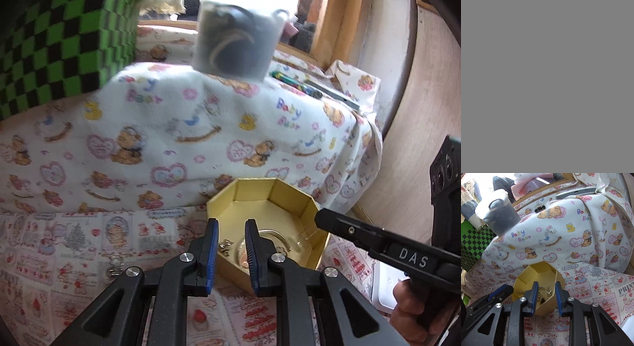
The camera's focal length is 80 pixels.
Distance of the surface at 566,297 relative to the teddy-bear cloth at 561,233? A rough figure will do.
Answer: Roughly 110mm
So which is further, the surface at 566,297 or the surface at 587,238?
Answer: The surface at 587,238
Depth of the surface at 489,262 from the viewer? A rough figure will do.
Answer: Roughly 210mm
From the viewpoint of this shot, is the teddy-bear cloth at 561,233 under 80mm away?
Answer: No
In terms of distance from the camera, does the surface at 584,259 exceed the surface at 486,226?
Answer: No
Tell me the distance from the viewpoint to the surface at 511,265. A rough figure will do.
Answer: Roughly 216mm
